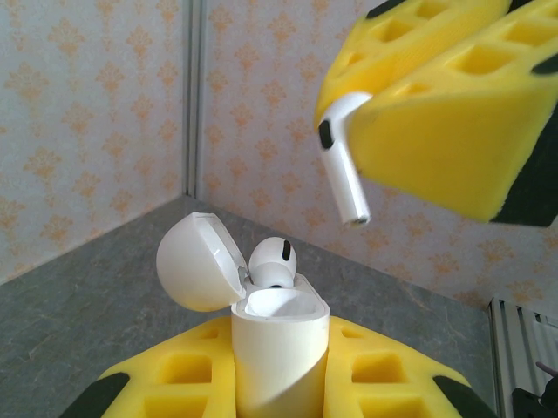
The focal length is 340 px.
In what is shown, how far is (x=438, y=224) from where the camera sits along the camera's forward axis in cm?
65.4

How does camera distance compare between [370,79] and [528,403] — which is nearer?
[370,79]

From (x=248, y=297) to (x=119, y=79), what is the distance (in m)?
0.670

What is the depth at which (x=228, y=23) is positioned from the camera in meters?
0.698

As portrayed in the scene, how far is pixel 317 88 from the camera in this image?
66.6 cm

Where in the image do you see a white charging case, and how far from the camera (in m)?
(279, 344), 0.063 m

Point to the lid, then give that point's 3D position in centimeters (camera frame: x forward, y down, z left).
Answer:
(196, 261), at (6.4, 1.0, 1.5)

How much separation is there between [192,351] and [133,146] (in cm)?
71.2

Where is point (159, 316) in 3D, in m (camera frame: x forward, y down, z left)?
(0.510, 0.160, 0.171)

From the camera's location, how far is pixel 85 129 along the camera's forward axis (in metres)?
0.597

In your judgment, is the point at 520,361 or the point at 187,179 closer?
the point at 520,361

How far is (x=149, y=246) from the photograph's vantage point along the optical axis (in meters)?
0.656

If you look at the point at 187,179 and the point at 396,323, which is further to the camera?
the point at 187,179

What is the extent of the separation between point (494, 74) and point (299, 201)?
71.3cm

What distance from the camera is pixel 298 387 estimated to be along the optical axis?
65 millimetres

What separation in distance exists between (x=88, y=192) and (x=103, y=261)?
14.1cm

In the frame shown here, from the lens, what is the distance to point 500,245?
2.019 ft

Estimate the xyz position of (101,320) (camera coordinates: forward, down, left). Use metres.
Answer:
(0.490, 0.160, 0.249)

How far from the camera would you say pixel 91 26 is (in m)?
0.550
